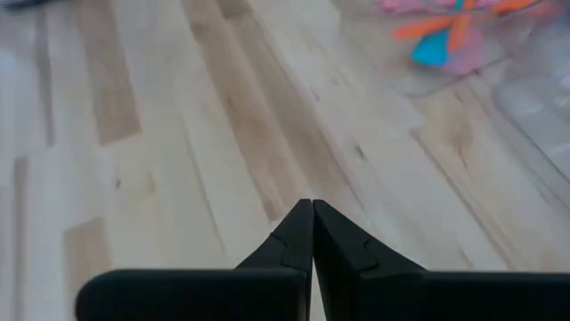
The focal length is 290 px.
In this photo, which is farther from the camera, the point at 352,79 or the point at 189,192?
the point at 352,79

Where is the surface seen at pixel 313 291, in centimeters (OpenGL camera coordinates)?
(2.1, -9.9, -22.4)

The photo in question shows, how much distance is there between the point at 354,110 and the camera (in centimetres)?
29.2

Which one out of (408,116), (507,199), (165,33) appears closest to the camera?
(507,199)

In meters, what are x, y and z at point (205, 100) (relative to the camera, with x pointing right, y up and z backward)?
(-0.088, 0.068, -0.312)

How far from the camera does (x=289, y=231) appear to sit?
0.076 meters

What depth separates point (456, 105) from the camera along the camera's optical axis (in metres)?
0.284

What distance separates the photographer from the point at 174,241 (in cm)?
25.0

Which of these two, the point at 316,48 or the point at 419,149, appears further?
the point at 316,48

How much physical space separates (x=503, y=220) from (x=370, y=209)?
0.107 m

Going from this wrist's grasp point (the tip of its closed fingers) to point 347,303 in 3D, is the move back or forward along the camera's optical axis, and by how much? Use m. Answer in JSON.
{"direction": "back", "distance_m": 0.045}

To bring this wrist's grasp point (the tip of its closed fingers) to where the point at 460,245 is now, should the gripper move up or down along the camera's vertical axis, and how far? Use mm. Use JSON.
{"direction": "down", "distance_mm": 47}

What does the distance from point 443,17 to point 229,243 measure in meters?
0.315

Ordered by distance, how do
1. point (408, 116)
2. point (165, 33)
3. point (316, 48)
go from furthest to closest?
point (165, 33) > point (316, 48) > point (408, 116)

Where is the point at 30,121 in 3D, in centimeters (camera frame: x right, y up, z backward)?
(-28.6, 4.6, -32.0)

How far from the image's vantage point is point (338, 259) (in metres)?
0.069

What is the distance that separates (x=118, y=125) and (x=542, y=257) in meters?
0.403

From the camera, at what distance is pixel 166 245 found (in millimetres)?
249

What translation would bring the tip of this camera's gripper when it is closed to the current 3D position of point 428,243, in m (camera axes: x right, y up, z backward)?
(0.104, -0.047, -0.123)

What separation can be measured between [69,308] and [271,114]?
24.1 centimetres

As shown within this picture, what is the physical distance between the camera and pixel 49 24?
38.9 centimetres

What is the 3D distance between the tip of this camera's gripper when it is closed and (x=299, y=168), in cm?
16.1

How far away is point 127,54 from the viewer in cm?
35.3

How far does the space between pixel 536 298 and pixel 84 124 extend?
1.242 feet

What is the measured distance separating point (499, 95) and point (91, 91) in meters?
0.440

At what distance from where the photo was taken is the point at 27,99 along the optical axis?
335 millimetres
